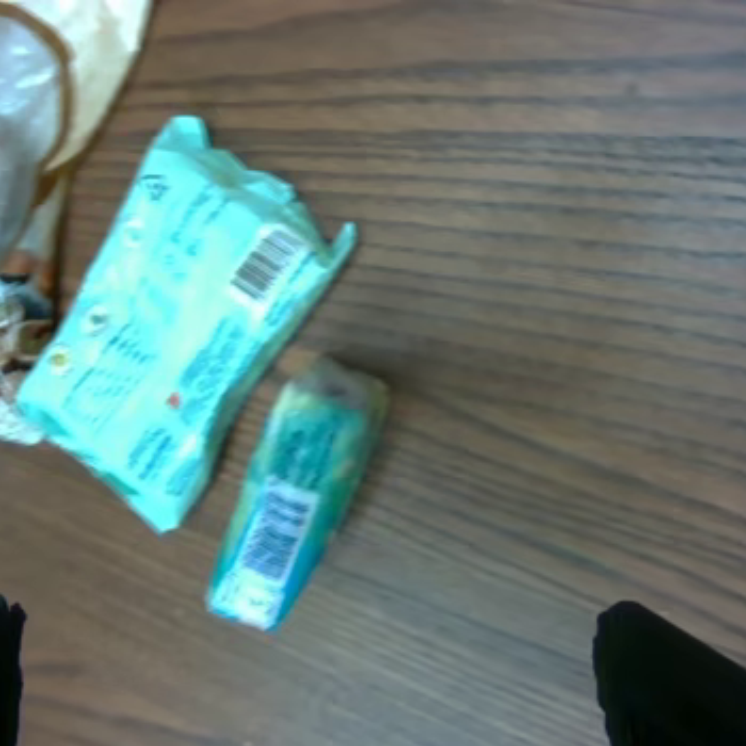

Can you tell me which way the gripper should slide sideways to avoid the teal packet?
Right.
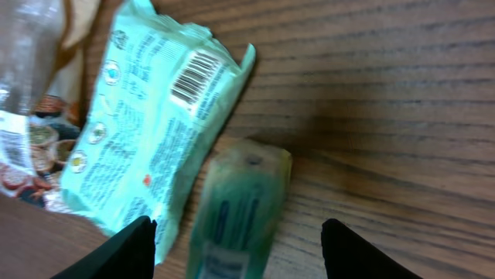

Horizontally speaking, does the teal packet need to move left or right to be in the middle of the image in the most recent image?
Right.
